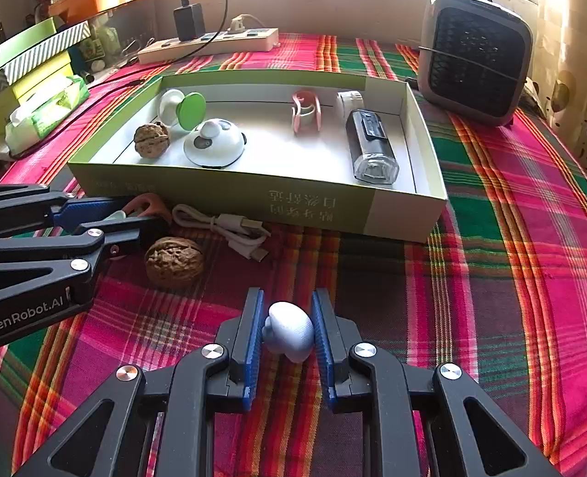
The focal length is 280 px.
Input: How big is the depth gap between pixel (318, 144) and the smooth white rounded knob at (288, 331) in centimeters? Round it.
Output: It's 10 cm deeper.
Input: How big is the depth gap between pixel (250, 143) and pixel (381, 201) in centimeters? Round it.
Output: It's 7 cm deeper.
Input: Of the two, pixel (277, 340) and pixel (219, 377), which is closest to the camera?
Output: Pixel (219, 377) is nearer.
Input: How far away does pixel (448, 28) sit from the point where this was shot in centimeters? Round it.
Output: It's 18 cm away.
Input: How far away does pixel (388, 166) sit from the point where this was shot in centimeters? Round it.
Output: Roughly 16 cm from the viewpoint.
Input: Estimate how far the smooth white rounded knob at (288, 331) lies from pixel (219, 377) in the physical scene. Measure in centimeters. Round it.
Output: Close to 3 cm.
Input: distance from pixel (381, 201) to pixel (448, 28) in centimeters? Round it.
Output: That's roughly 21 cm.
